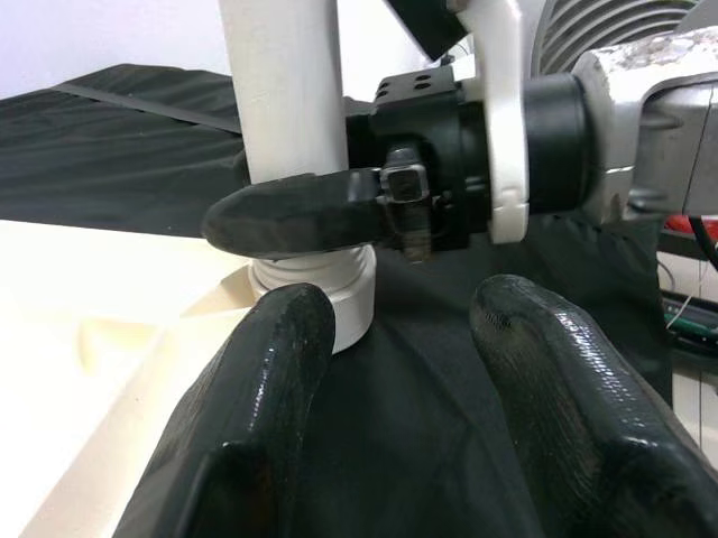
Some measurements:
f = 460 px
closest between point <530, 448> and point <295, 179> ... point <530, 448>
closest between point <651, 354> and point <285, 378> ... point <285, 378>
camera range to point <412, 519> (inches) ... 6
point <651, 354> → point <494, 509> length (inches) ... 4
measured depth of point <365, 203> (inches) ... 5
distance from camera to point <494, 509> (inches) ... 6
